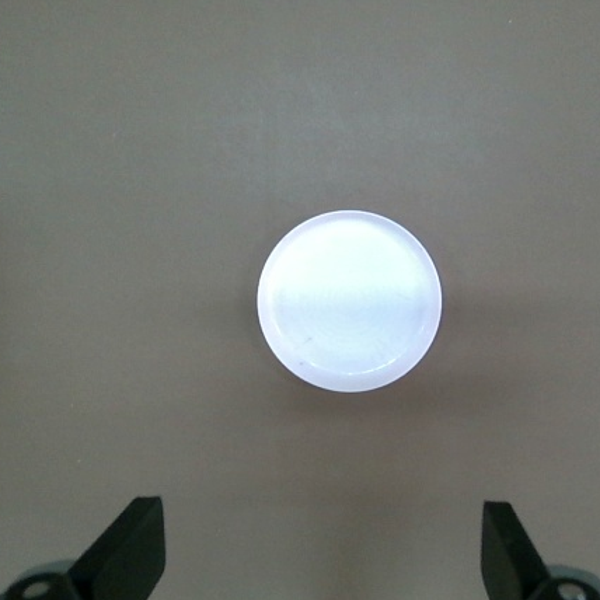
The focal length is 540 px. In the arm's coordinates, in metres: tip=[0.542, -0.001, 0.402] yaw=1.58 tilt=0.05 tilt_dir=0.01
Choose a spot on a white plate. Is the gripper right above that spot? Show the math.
White plate: at (349, 289)
Going straight down, the gripper lands at: (349, 310)
Offset right in the image ≈ 0.001 m
Offset up in the image ≈ 0.021 m
Image right, in the arm's axes = (cos(yaw), sin(yaw)) = (cos(1.58), sin(1.58)) = (-0.009, 1.000)
Image up, in the arm's axes = (-sin(yaw), cos(yaw)) = (-1.000, -0.009)
Move = offset right * image right + offset up * image up = 0.001 * (-0.009, 1.000) + 0.021 * (-1.000, -0.009) = (-0.021, 0.001) m
Goal = tip + move = (0.542, -0.001) + (-0.021, 0.001) = (0.521, 0.000) m
Length of the move = sqrt((-0.021)^2 + 0.001^2) = 0.021 m
Lined up (within 0.02 m)? 0.021 >= 0.02, so no
